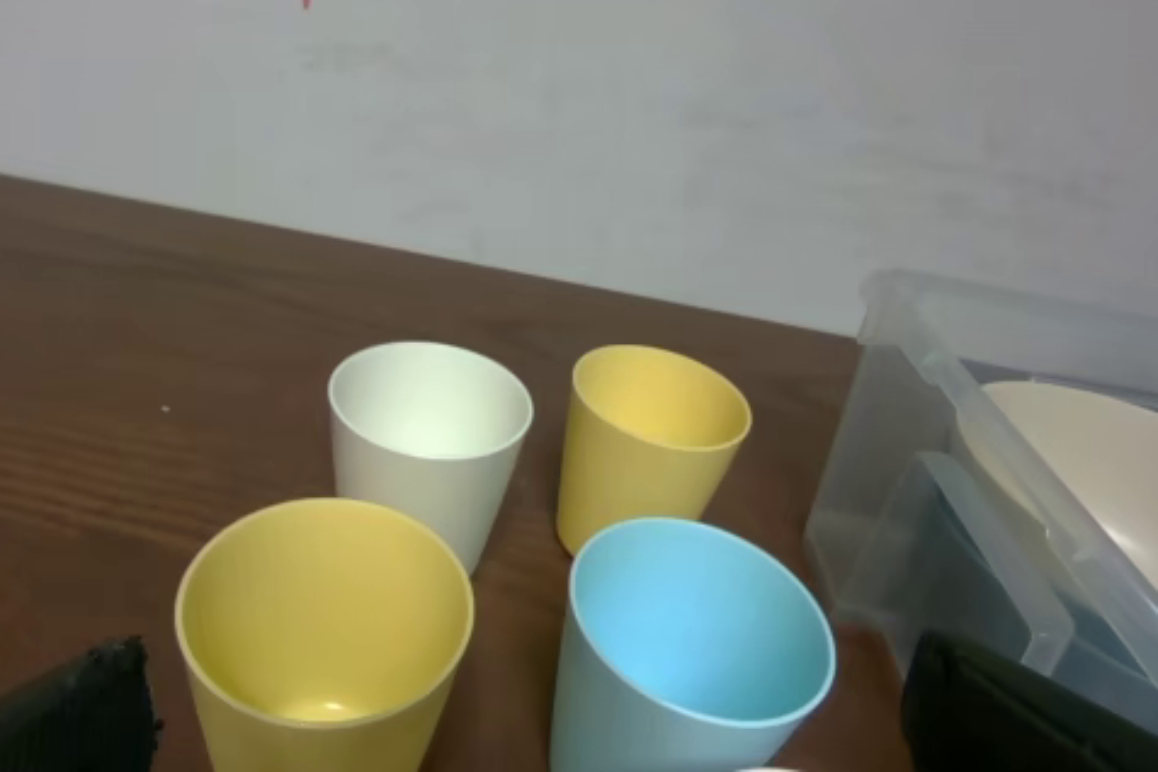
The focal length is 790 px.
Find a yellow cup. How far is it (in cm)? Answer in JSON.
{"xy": [661, 413], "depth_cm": 35.8}
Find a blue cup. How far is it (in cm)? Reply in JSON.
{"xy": [697, 649], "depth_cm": 27.1}
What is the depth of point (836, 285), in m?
0.576
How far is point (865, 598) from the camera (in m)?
0.348
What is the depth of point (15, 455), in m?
0.352
